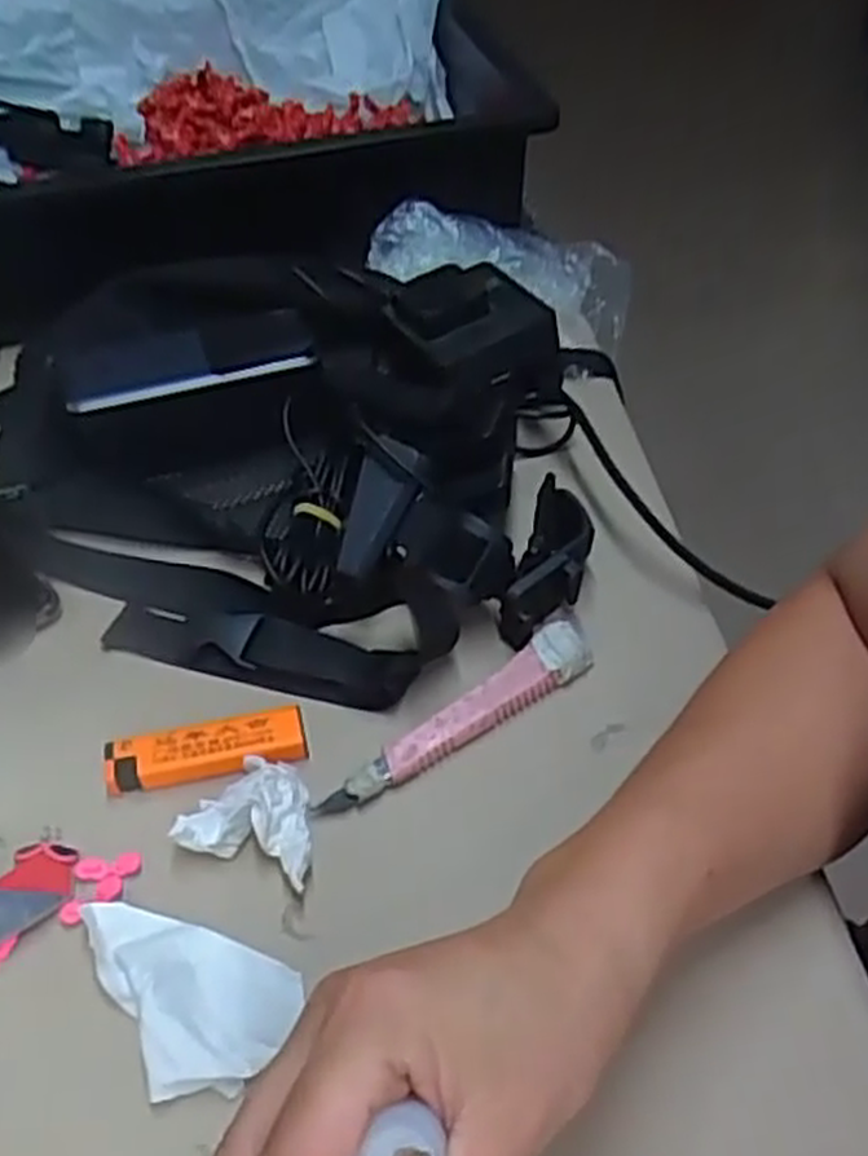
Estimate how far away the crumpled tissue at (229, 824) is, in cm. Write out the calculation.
Edge pixels: (172, 824), (308, 880)
Actual size ≈ 5.8 cm
Size in pixels = √((308 − 172)² + (880 − 824)²) = 147 px
Focal length ≈ 1010 px
Distance = focal length × actual size / size in pixels = 1010 × 5.8 / 147 = 39.9 cm
